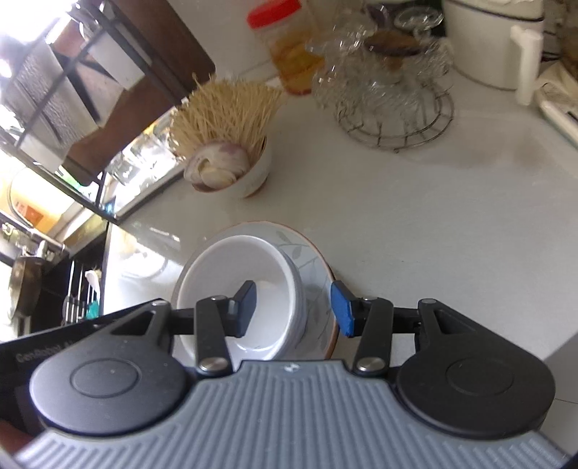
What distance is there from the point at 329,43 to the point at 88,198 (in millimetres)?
530

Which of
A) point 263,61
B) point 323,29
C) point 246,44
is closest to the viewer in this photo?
point 323,29

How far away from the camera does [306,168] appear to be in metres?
0.35

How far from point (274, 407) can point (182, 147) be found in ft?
1.15

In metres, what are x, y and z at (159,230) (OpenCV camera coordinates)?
(-0.228, 0.013, 0.414)

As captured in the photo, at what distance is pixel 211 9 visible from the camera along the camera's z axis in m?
0.34

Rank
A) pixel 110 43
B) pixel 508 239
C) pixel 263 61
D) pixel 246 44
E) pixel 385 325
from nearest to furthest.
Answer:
1. pixel 385 325
2. pixel 508 239
3. pixel 110 43
4. pixel 246 44
5. pixel 263 61

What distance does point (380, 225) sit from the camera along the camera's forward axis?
10.76 inches

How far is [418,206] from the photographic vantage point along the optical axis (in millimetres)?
264

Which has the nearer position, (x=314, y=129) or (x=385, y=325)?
(x=385, y=325)

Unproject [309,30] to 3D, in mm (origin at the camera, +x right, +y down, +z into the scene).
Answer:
(26, -309, 349)

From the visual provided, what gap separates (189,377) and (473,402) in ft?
0.20

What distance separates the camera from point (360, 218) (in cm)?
28.6

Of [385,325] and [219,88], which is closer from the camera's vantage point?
[385,325]

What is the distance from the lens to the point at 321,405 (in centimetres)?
4.4

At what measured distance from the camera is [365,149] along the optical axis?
324 mm

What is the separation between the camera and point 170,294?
34.2 cm

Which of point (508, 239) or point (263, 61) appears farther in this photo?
point (263, 61)

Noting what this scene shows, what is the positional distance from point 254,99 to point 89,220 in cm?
60.2

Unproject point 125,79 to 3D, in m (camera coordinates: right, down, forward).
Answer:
(-0.238, -0.204, 0.284)

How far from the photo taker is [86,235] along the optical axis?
0.56 m

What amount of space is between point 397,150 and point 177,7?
0.43m

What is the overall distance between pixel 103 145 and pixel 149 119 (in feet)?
0.38
